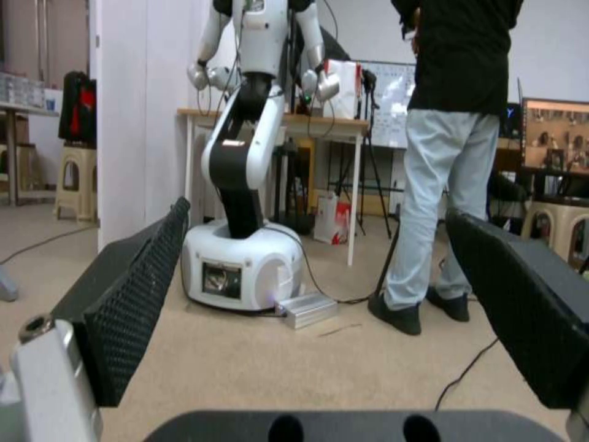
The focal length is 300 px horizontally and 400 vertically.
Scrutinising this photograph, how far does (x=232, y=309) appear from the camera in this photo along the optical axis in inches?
49.32

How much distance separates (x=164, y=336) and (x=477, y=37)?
138.5 centimetres

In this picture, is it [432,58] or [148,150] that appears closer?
[432,58]

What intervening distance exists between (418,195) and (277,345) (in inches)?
27.02

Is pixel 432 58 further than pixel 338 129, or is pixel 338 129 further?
pixel 338 129

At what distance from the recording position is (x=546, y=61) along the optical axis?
147.07 inches

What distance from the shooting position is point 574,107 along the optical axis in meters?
1.716

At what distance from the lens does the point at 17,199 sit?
3.013 meters

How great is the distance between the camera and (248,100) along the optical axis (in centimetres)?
134.9

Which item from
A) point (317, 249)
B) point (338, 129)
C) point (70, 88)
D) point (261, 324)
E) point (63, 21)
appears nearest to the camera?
point (261, 324)

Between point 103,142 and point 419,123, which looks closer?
point 419,123

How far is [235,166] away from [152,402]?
0.641 metres

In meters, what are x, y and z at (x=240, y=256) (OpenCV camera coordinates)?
(-0.212, 0.102, 1.162)

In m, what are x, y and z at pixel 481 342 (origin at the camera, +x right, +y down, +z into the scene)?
(0.729, 0.356, 1.175)

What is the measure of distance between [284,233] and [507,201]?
2.254 m

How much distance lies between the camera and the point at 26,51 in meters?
4.161

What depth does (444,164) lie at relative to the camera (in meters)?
1.178

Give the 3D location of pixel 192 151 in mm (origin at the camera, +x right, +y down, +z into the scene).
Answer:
(-711, -362, 2080)

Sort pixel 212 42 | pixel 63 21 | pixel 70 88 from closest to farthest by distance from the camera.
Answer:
1. pixel 212 42
2. pixel 70 88
3. pixel 63 21

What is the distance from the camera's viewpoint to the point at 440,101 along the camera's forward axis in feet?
3.778

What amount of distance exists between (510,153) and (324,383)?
6.498 ft

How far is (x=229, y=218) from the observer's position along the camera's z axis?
1.334 metres

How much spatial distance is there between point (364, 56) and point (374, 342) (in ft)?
12.136
